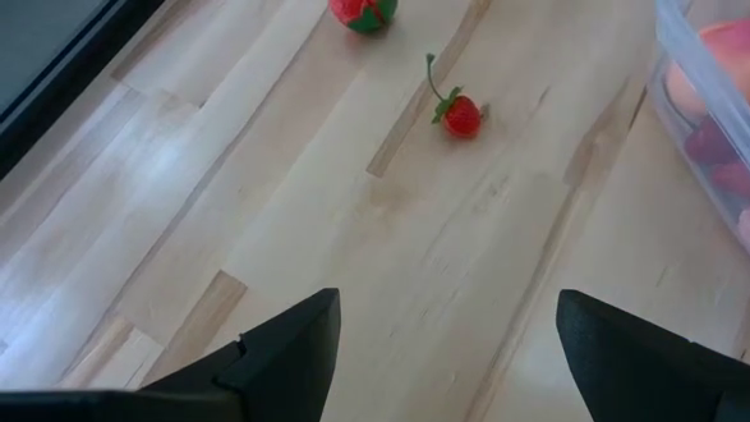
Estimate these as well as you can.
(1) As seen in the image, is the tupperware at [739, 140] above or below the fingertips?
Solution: above
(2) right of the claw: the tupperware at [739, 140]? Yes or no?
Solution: yes
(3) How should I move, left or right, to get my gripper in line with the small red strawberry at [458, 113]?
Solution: right
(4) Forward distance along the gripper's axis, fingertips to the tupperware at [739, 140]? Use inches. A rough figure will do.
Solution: approx. 3 in
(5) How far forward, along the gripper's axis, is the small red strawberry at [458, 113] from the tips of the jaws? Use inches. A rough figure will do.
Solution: approx. 6 in
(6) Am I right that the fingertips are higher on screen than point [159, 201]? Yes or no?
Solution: no
